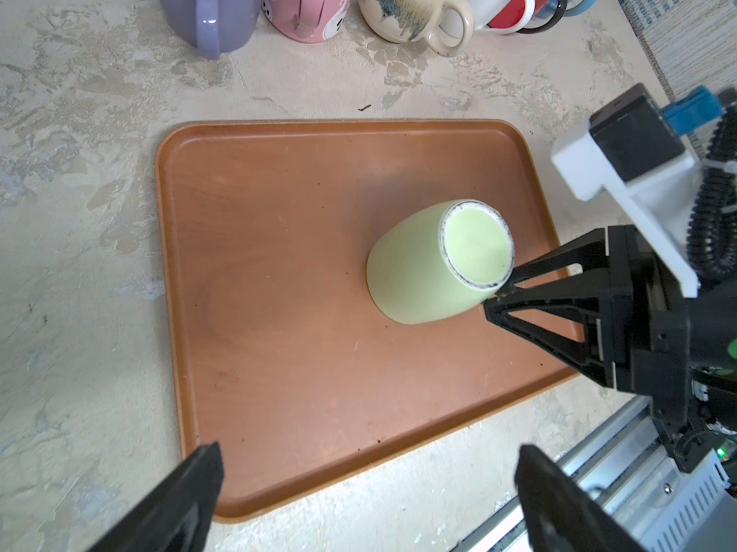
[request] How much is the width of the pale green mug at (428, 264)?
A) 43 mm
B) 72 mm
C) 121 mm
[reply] B)
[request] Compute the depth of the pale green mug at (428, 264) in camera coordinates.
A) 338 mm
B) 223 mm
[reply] B)
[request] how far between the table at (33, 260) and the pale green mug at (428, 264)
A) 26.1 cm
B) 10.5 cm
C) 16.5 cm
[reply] A)
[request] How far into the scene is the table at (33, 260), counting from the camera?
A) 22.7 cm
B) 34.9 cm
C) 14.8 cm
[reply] A)
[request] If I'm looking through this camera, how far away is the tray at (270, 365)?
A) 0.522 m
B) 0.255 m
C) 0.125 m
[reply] B)
